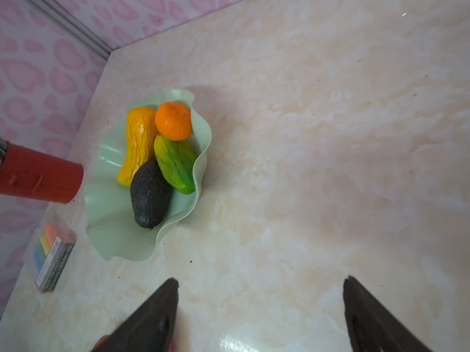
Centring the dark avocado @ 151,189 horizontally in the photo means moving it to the right.
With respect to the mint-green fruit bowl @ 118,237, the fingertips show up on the right side of the frame.
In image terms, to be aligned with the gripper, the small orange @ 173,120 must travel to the right.
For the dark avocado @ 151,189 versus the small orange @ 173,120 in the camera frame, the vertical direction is down.
